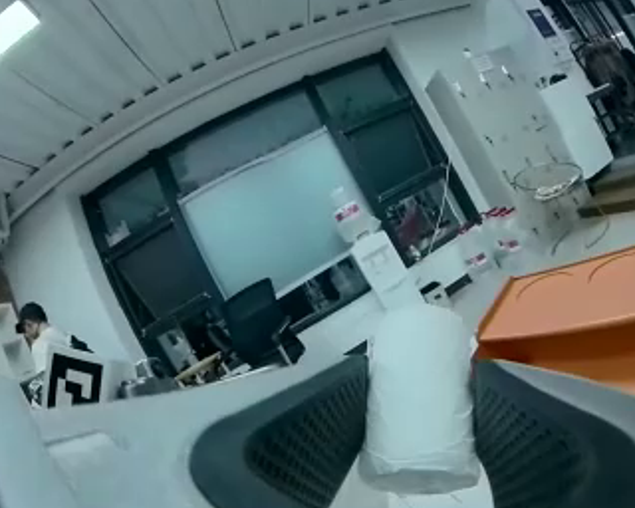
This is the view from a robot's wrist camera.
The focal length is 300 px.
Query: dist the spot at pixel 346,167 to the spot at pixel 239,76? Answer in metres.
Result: 1.34 meters
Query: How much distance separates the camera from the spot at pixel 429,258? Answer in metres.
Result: 2.57 meters
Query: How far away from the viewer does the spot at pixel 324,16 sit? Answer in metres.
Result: 2.47 meters
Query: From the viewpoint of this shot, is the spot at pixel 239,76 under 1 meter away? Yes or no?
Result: No
